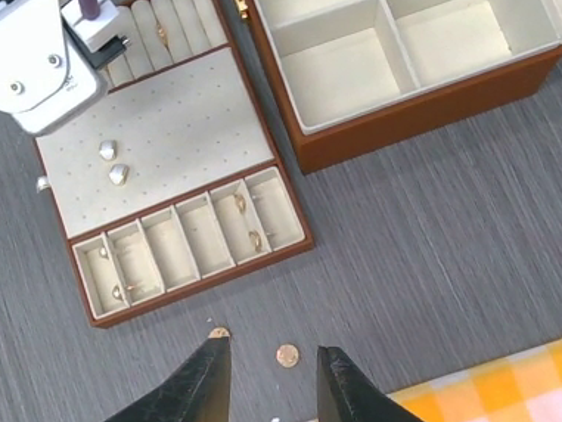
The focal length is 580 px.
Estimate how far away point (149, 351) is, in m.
0.39
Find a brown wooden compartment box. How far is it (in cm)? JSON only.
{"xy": [205, 213], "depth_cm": 39.3}
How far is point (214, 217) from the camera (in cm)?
38.1
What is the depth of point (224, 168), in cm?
38.4
